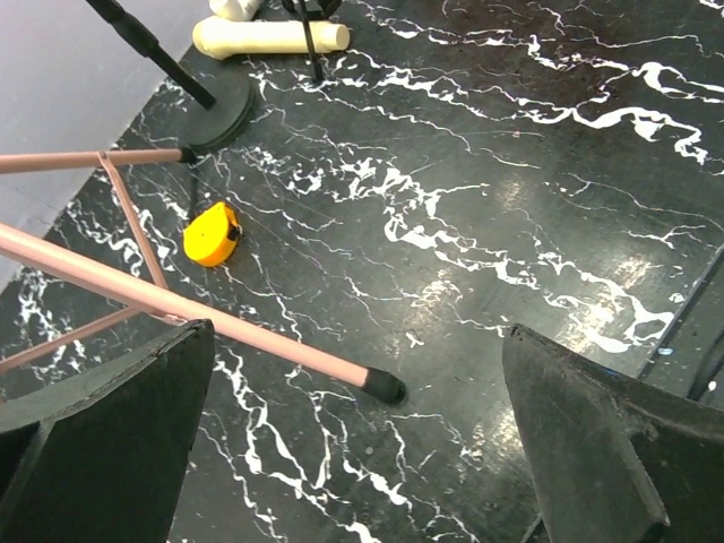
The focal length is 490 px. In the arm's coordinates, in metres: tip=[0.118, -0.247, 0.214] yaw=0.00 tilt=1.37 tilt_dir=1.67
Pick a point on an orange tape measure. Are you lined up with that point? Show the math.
Orange tape measure: pixel (210, 234)
Spot straight below the gripper: (500, 432)
Offset right in the picture ~ -0.255 m
Offset up in the picture ~ 0.204 m
Picture right, in the arm's axes = (cos(yaw), sin(yaw)) = (cos(0.00), sin(0.00)) = (1.000, 0.000)
Picture up, in the arm's axes = (-sin(yaw), cos(yaw)) = (0.000, 1.000)
Move = offset right * picture right + offset up * picture up = -0.255 * (1.000, 0.000) + 0.204 * (0.000, 1.000) = (-0.255, 0.204) m
Goal = tip + move = (0.118, -0.247) + (-0.255, 0.204) = (-0.137, -0.043) m
Distance to move = sqrt((-0.255)**2 + 0.204**2) = 0.327 m
Lined up (within 0.02 m)? 0.327 >= 0.02, so no
